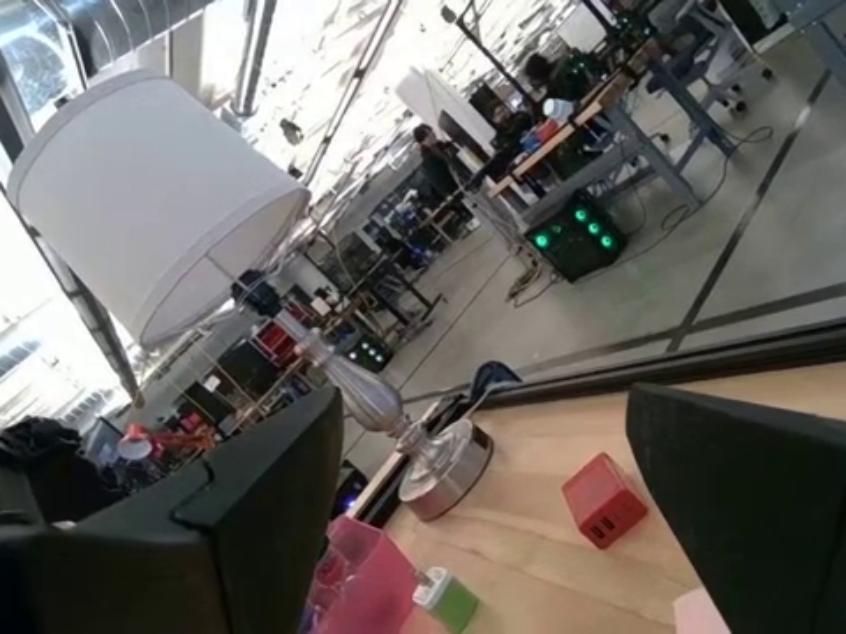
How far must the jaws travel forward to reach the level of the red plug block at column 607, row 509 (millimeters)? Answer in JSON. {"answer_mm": 226}
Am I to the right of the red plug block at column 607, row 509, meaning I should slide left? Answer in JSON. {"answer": false}
